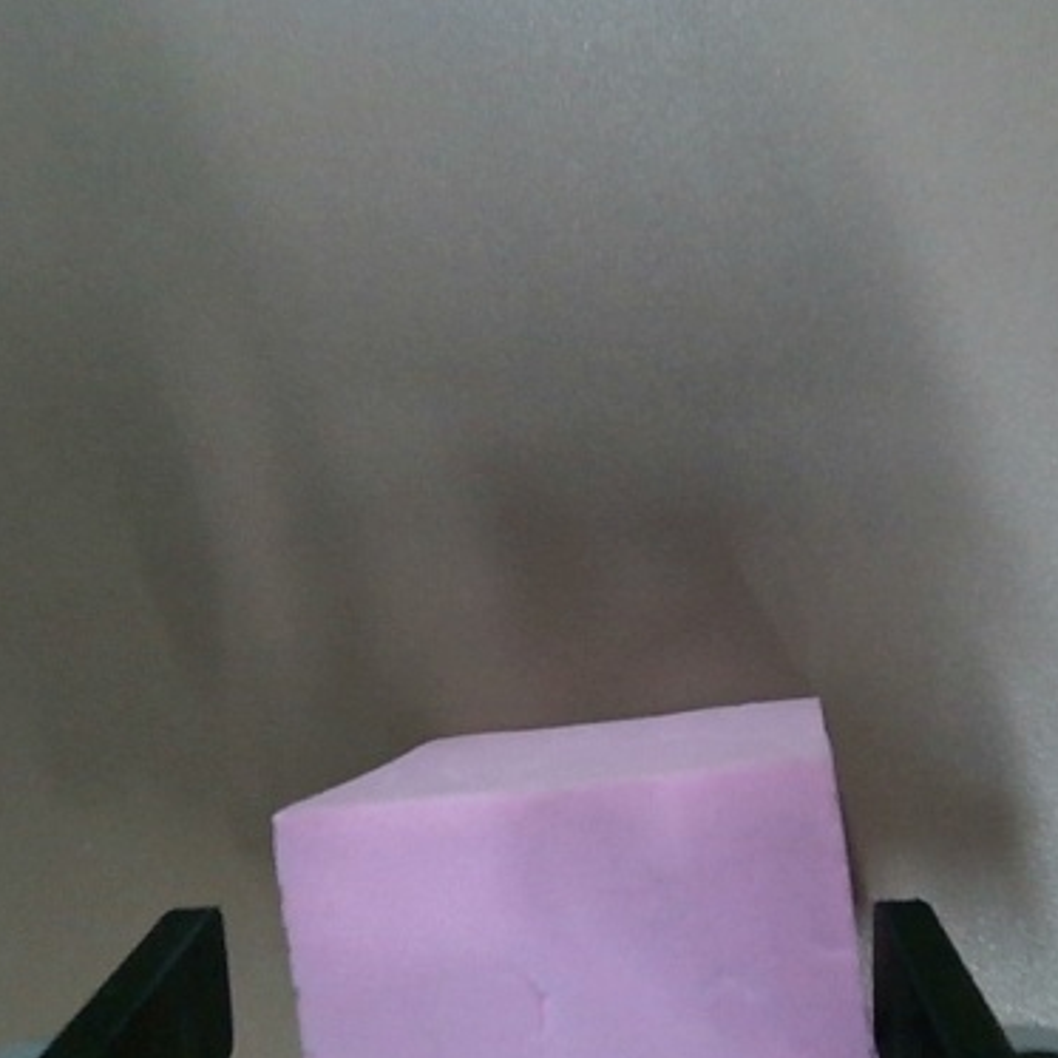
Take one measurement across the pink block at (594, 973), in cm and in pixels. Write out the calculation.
Actual span ≈ 5.7 cm
Edges: (299, 1007), (855, 944)
Span in pixels = √((855 − 299)² + (1007 − 944)²) = 560 px
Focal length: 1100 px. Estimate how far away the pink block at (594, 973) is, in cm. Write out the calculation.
Distance = focal length × actual span ÷ span in pixels = 1100 × 5.7 ÷ 560 = 11.2 cm
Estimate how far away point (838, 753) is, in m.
0.17
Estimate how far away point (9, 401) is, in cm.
19.0
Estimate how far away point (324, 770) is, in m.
0.18
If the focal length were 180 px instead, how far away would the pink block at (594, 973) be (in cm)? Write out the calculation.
Distance = focal length × actual span ÷ span in pixels = 180 × 5.7 ÷ 560 = 1.8 cm
